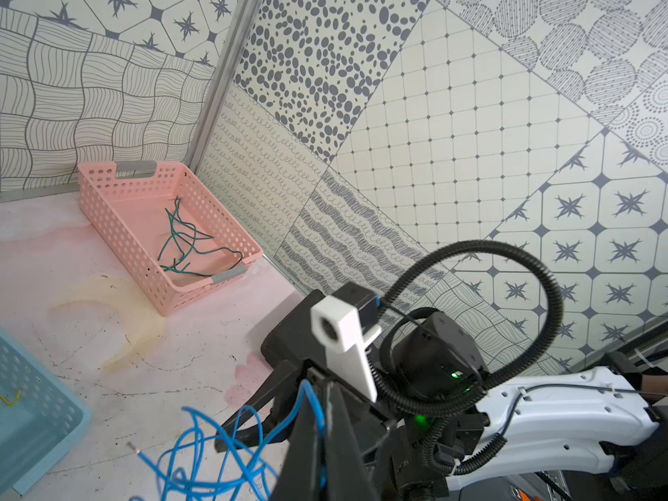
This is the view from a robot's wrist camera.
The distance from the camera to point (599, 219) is 52 cm.
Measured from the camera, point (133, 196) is 57 cm away.
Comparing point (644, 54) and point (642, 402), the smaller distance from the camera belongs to point (642, 402).
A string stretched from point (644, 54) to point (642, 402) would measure 45 cm.
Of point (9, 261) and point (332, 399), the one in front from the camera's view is point (332, 399).
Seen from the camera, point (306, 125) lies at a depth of 65 cm.
